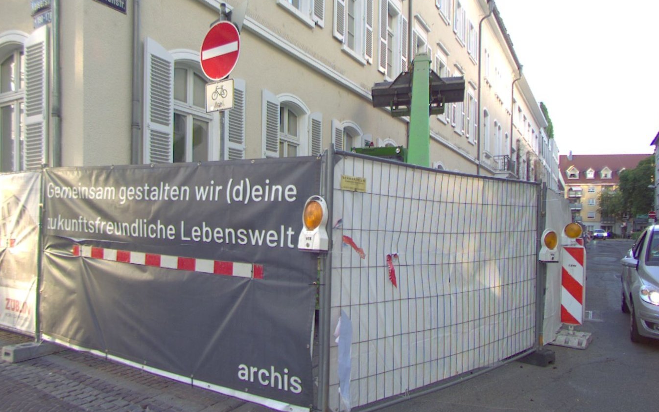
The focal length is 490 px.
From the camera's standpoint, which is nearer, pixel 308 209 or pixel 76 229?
pixel 308 209

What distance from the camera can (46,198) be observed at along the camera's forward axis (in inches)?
193

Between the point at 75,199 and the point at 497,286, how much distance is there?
4294mm

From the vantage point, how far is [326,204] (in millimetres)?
3313

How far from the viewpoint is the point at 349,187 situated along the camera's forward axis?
3.45 m

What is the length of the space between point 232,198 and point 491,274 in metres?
2.75

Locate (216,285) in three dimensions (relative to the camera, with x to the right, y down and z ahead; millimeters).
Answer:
(-905, 607, 3788)

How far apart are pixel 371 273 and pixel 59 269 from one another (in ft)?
10.8

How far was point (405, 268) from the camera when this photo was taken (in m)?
3.96

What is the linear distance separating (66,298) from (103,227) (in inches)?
35.7

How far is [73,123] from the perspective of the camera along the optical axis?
5751mm

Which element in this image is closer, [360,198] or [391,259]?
[360,198]

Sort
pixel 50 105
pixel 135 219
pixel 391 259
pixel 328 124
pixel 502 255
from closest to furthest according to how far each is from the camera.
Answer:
pixel 391 259 → pixel 135 219 → pixel 502 255 → pixel 50 105 → pixel 328 124

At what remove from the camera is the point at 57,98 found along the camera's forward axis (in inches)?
228

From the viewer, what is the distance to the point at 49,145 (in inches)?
236

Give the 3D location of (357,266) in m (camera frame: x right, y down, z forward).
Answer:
(0.20, 0.43, 3.53)

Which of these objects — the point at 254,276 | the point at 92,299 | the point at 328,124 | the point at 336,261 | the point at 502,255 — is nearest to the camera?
the point at 336,261

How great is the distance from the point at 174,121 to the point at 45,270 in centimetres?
311

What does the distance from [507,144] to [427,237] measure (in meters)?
35.3

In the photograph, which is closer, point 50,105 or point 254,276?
point 254,276

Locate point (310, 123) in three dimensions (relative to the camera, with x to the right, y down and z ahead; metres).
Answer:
(-0.43, -1.72, 10.61)

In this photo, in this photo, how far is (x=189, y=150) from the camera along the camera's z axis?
758 cm

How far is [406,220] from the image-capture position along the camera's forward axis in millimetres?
3966
